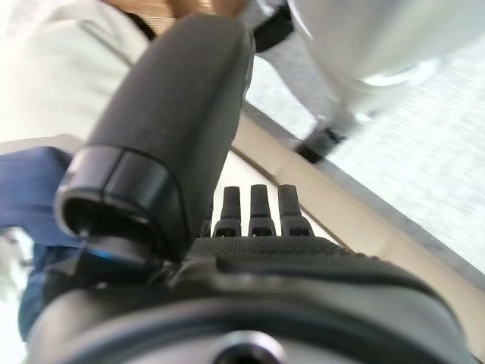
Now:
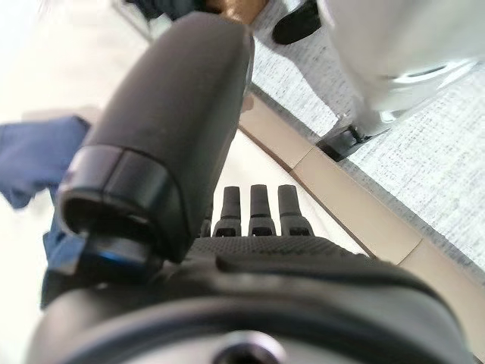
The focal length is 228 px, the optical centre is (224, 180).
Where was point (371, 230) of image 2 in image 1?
[352, 227]
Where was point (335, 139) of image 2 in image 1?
[313, 141]
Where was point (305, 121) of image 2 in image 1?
[284, 125]
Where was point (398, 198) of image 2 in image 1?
[375, 193]
